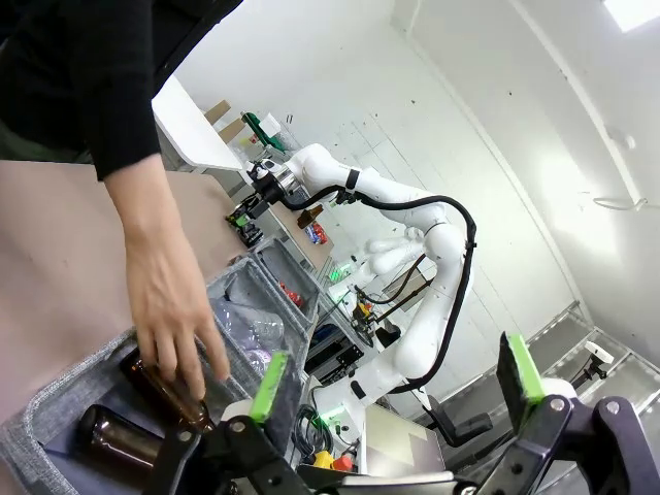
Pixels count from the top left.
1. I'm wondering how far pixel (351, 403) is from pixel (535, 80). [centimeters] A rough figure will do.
243 cm.
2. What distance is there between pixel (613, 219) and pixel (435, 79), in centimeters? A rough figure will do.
201 cm.
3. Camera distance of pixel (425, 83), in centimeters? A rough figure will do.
317 cm.
